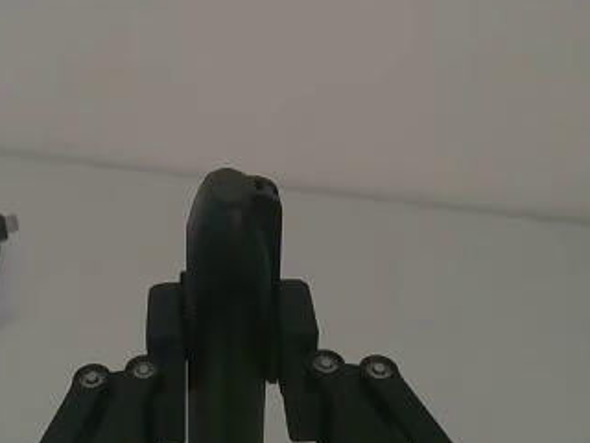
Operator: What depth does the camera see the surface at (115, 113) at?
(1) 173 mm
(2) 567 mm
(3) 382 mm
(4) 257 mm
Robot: 2
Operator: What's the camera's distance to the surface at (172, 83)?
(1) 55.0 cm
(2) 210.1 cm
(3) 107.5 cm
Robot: 1
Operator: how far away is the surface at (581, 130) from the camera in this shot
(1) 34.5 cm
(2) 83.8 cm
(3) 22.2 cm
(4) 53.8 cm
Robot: 4
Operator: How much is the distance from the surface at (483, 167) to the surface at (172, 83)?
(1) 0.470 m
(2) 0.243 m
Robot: 2
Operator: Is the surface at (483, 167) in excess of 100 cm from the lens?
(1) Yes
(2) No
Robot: 2
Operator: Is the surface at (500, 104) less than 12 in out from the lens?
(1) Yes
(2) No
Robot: 2
